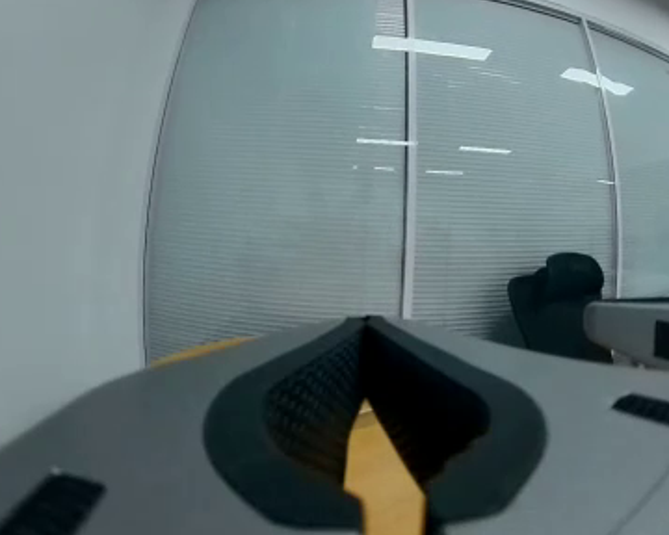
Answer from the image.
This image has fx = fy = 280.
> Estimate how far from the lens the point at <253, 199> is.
about 37.9 inches
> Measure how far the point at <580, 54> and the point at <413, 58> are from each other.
about 36.1 inches
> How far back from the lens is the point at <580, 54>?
about 31.0 inches
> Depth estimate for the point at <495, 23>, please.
about 31.1 inches
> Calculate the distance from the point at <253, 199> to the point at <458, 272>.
about 30.8 inches
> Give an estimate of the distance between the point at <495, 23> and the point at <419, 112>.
about 24.4 inches
